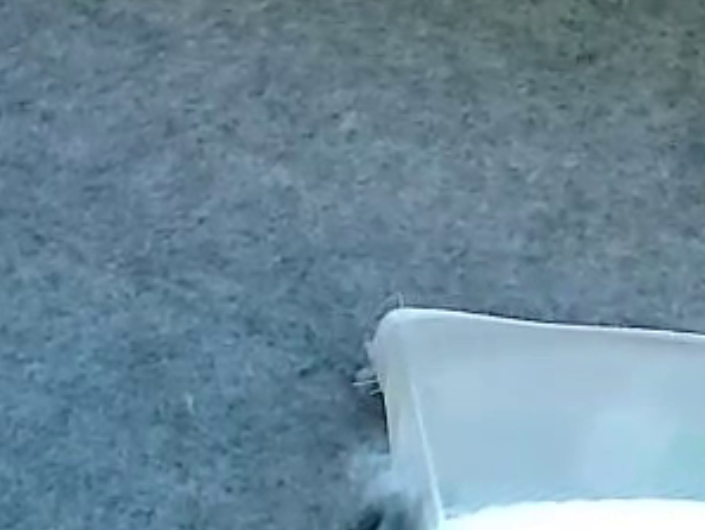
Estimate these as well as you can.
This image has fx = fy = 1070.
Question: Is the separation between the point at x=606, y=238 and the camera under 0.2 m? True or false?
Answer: false

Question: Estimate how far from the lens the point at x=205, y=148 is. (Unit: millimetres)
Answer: 358 mm

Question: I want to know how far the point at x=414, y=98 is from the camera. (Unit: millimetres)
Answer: 363 mm

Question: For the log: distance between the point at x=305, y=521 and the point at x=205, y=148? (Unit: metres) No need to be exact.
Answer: 0.13 m

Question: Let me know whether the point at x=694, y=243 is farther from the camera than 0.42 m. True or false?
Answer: false

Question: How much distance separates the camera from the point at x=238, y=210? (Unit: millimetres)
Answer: 344 mm

